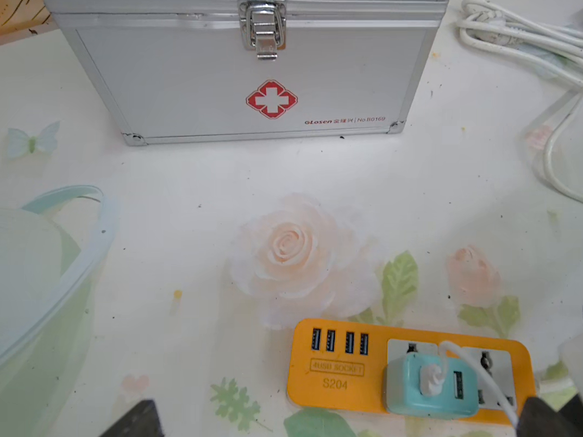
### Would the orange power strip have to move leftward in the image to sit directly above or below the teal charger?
no

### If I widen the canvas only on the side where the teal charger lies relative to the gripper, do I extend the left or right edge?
right

